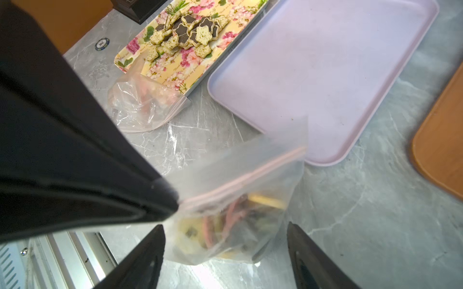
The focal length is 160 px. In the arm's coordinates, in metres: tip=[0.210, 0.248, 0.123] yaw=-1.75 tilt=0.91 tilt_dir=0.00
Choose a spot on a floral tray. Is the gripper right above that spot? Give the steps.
Floral tray: at (177, 70)
Where the gripper would land: (247, 226)
Offset right in the image: about -0.121 m
Offset up in the image: about 0.247 m
Image right, in the arm's axes = (cos(yaw), sin(yaw)) = (cos(-1.75), sin(-1.75)) = (-0.178, -0.984)
Image up, in the arm's axes = (-sin(yaw), cos(yaw)) = (0.984, -0.178)
Move = offset right * image right + offset up * image up = -0.121 * (-0.178, -0.984) + 0.247 * (0.984, -0.178) = (0.265, 0.075) m
Target = tip + move = (0.210, 0.248) + (0.265, 0.075) = (0.475, 0.323) m
Length of the move = sqrt(0.265^2 + 0.075^2) = 0.275 m
Lined up (within 0.02 m)? 0.275 >= 0.02, so no
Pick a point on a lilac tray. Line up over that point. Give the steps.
Lilac tray: at (319, 61)
Where the gripper would land: (247, 226)
Offset right in the image: about 0.122 m
Offset up in the image: about 0.215 m
Image right, in the arm's axes = (cos(yaw), sin(yaw)) = (cos(-1.75), sin(-1.75)) = (-0.178, -0.984)
Image up, in the arm's axes = (-sin(yaw), cos(yaw)) = (0.984, -0.178)
Move = offset right * image right + offset up * image up = 0.122 * (-0.178, -0.984) + 0.215 * (0.984, -0.178) = (0.190, -0.158) m
Target = tip + move = (0.210, 0.248) + (0.190, -0.158) = (0.400, 0.090) m
Length of the move = sqrt(0.190^2 + (-0.158)^2) = 0.247 m
Lined up before moving (within 0.02 m)? 0.247 >= 0.02, so no
